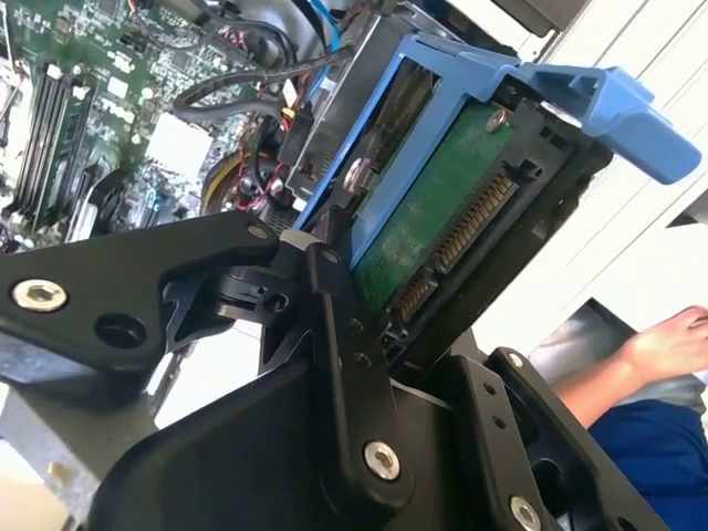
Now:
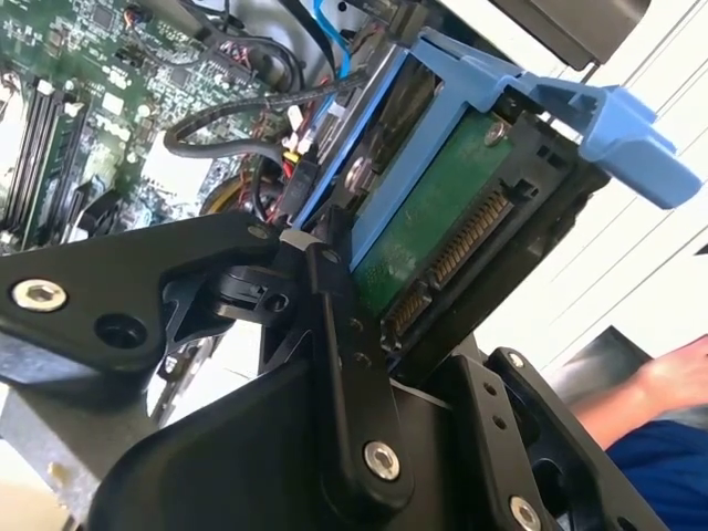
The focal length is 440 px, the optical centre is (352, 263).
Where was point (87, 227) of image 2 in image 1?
[97, 202]
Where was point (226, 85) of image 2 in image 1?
[224, 68]
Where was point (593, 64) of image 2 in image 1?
[554, 31]
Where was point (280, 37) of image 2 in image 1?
[274, 21]
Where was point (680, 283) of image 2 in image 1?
[660, 258]
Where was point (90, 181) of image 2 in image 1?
[96, 163]
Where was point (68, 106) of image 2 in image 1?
[76, 90]
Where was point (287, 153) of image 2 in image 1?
[285, 109]
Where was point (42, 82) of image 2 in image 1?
[51, 66]
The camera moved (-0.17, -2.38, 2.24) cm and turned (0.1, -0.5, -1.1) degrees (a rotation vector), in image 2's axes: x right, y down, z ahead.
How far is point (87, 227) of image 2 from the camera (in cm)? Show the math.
In image 1: (97, 202)
Lens distortion: small
With the camera's turn undone = (97, 202) rotated by (-0.1, 0.5, 1.1) degrees = (103, 198)
Shift in y = 198 - 227 = -29 px
Pixels from centre = 198 - 263 = -65 px
Depth = (focal length * move down - pixels from centre * move ahead) / shift = (440 * (-2.38) - (-65) * 2.24) / (-29) = (-1047.2 - (-145.6)) / (-29) = -901.6 / (-29) = 31.1 cm
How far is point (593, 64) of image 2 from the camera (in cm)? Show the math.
In image 1: (554, 31)
Lens distortion: small
With the camera's turn undone = (554, 31) rotated by (-0.1, 0.5, 1.1) degrees = (563, 35)
Shift in x = 563 - 593 = -30 px
Pixels from centre = 563 - 352 = 211 px
Depth = (focal length * move right - pixels from centre * move ahead) / shift = (440 * (-0.17) - 211 * 2.24) / (-30) = (-74.8 - 472.64) / (-30) = -547.44 / (-30) = 18.2 cm
